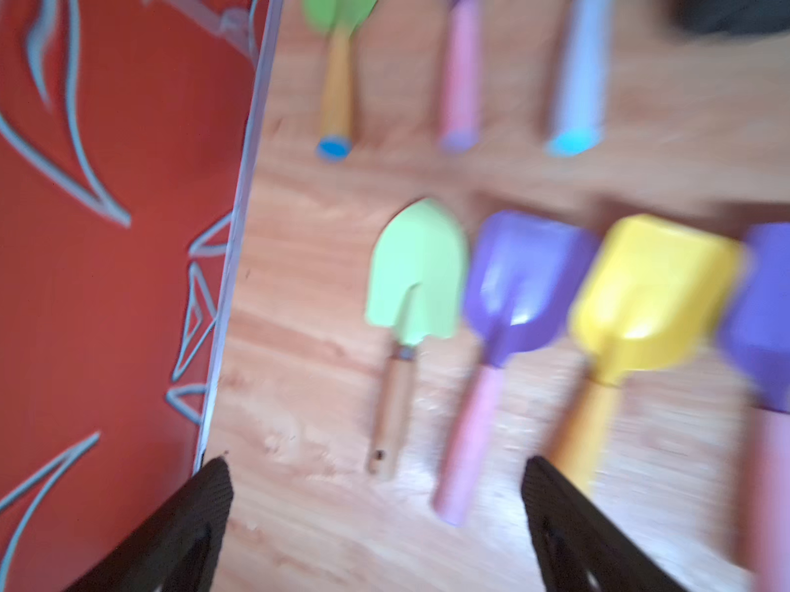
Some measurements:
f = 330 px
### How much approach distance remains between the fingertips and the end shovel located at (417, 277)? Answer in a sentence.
Measured along the approach axis, the fingertips are short of the end shovel located at (417, 277) by 17.6 cm.

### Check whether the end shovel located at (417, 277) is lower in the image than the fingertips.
No.

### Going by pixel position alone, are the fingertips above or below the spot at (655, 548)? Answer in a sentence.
The fingertips appear above the spot at (655, 548) in the image.

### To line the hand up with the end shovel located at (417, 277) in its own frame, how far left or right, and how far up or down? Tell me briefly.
You'd move 3.5 cm right and 2.5 cm down.

